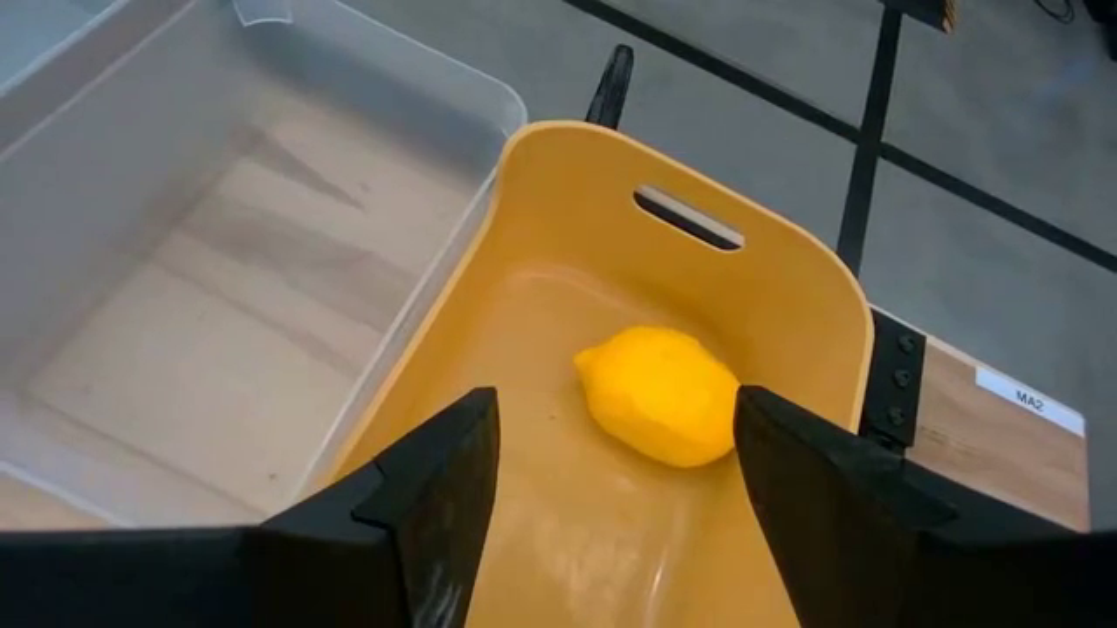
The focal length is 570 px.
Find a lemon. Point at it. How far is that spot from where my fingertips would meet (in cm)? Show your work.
Where the fingertips would meet: at (623, 413), depth ~ 10.9 cm
Lemon: at (660, 400), depth ~ 20.8 cm
Forward = object depth - fingertip depth = 20.8 - 10.9 = 9.9 cm
Right of the fingertips ~ 2.3 cm
Down from the fingertips ~ 1.2 cm
Straight-line distance = sqrt(forward**2 + right**2 + down**2) = sqrt(9.9**2 + 2.3**2 + 1.2**2) = 10.2 cm
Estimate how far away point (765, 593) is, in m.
0.172
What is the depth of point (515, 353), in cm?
24.1
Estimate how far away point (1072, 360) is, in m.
1.493
